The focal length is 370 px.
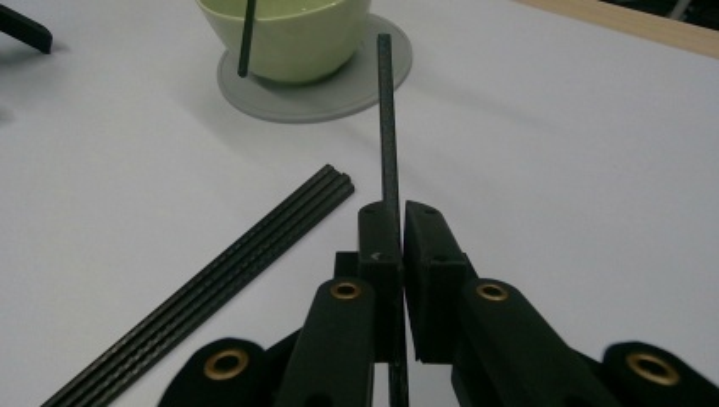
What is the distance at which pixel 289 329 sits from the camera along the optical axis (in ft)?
0.576

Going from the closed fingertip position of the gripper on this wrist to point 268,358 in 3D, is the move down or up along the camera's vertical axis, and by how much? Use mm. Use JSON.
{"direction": "down", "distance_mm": 19}

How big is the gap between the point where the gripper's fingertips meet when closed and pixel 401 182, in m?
0.115

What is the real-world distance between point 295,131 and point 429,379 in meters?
0.177

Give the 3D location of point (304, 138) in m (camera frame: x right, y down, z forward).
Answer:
(-0.037, -0.045, 0.253)

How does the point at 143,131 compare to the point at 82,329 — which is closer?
the point at 82,329

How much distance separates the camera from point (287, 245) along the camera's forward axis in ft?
0.656

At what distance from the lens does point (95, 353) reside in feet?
0.573

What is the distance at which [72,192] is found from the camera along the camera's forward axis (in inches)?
9.36

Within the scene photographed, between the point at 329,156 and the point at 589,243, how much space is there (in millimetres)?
157

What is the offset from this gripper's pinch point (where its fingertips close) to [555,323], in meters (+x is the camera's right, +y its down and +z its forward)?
(0.082, 0.049, 0.057)

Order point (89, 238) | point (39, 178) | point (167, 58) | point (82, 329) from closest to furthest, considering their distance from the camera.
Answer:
point (82, 329) → point (89, 238) → point (39, 178) → point (167, 58)

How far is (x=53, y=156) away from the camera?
0.850 ft

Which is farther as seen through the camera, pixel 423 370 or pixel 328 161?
pixel 328 161

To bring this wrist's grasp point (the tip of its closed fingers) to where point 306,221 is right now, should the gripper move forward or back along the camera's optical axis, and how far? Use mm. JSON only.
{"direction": "forward", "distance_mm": 95}

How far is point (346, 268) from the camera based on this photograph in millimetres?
88

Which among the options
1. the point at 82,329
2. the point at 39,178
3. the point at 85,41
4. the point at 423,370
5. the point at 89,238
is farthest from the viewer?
the point at 85,41

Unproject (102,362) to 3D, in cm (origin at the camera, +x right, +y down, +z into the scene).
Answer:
(-11.8, 7.3, 16.8)

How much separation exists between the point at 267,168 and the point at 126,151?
0.107 meters

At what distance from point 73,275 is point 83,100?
0.170m

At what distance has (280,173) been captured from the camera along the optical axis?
0.771 feet

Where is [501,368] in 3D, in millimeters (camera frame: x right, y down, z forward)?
(21, 24, 53)

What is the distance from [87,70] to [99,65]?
11 millimetres

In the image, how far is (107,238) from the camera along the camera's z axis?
0.702 feet

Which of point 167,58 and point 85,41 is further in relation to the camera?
point 85,41

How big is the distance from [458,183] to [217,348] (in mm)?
185

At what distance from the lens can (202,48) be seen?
1.092ft
